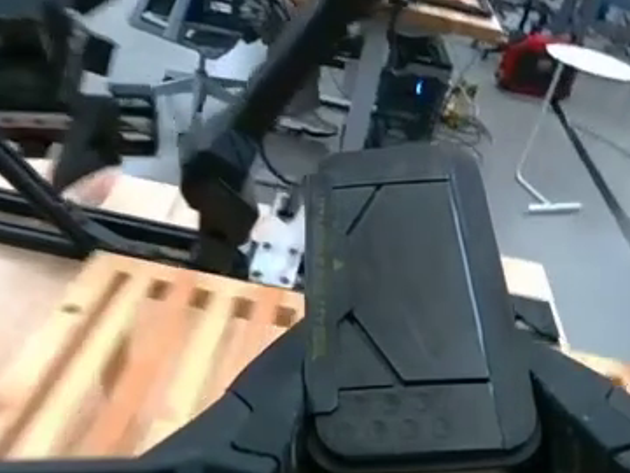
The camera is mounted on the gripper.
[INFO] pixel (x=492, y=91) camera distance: 3.946 m
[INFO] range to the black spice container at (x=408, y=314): 0.085 m
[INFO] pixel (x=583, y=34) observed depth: 4.458 m
